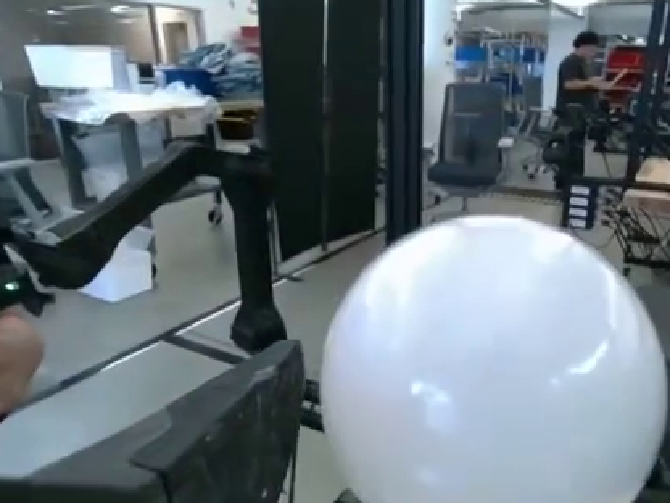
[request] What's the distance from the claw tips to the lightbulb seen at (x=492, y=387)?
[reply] 1.2 inches
